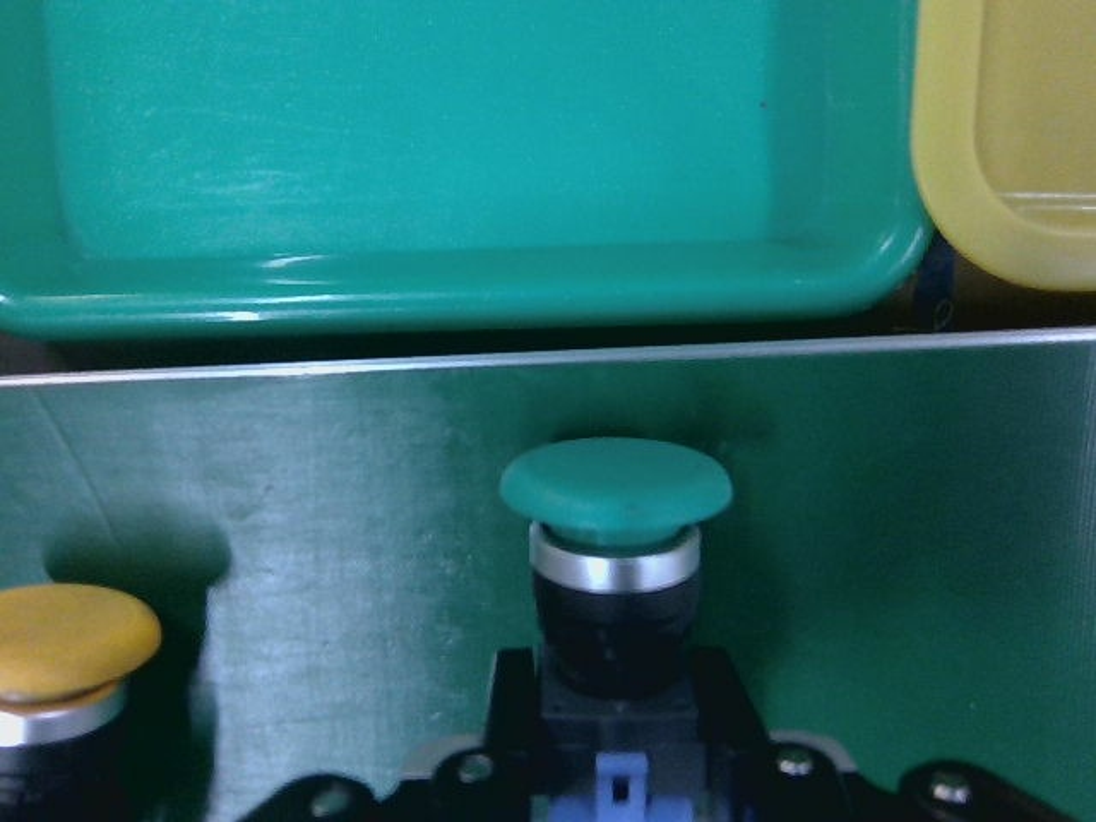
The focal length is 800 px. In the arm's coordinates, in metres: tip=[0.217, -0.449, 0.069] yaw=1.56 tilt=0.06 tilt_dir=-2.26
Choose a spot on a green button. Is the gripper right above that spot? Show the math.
Green button: pixel (607, 492)
Spot straight below the gripper: (610, 697)
Error right in the image ~ 0.001 m
Error up in the image ~ 0.046 m
Image right, in the arm's axes = (cos(yaw), sin(yaw)) = (cos(1.56), sin(1.56)) = (0.011, 1.000)
Image up, in the arm's axes = (-sin(yaw), cos(yaw)) = (-1.000, 0.011)
Move = error right * image right + error up * image up = 0.001 * (0.011, 1.000) + 0.046 * (-1.000, 0.011) = (-0.046, 0.002) m
Goal = tip + move = (0.217, -0.449) + (-0.046, 0.002) = (0.171, -0.447) m
Distance to move = sqrt((-0.046)**2 + 0.002**2) = 0.046 m
Lined up (within 0.02 m)? 0.046 >= 0.02, so no
